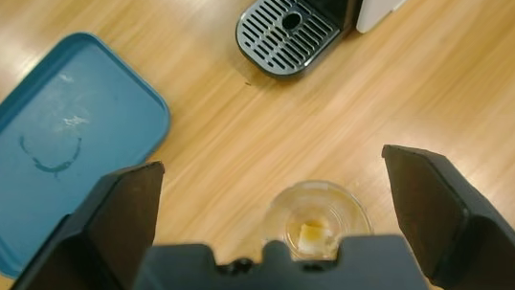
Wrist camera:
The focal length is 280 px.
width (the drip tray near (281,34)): 8.3 cm
